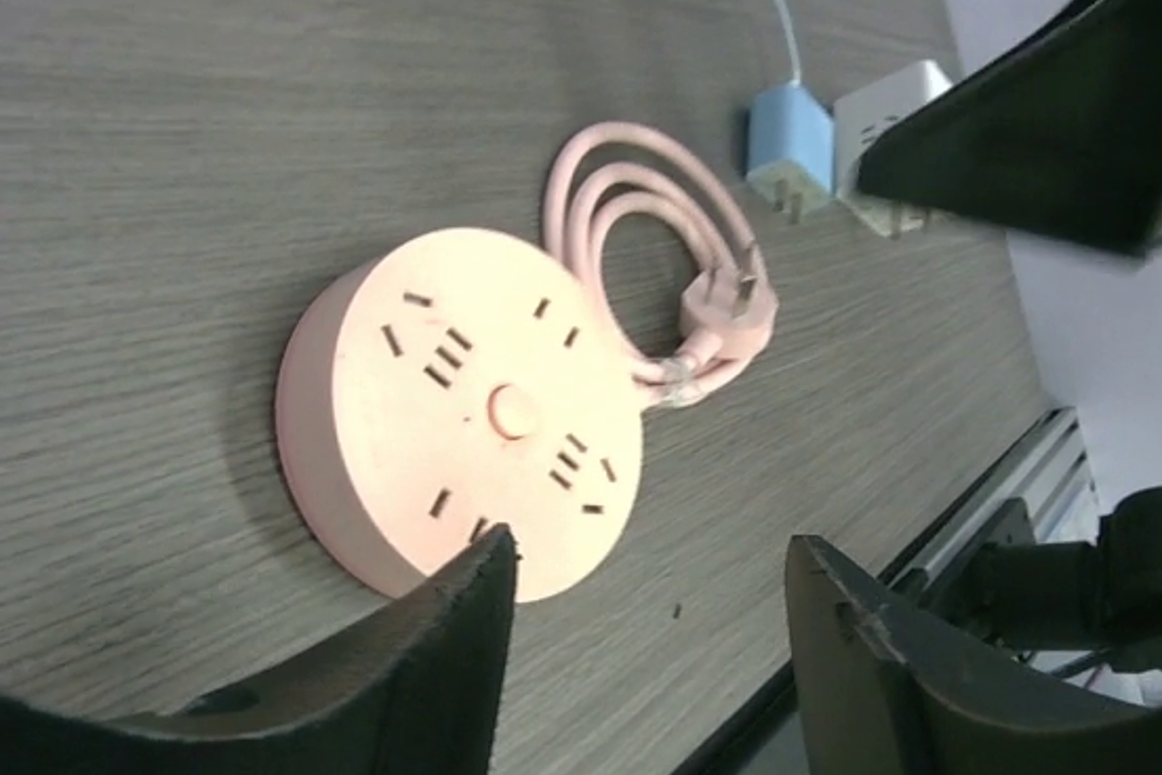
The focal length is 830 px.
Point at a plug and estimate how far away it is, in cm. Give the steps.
Pixel: (788, 167)
Opposite edges: (789, 83), (789, 213)
Span in pixels = 213 - 83 = 130 px
True span ≈ 5.8 cm
Depth = focal length · true span / span in pixels = 830 · 5.8 / 130 = 37.0 cm
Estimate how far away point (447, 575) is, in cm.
12.1
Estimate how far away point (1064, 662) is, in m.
0.480
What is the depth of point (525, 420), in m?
0.220
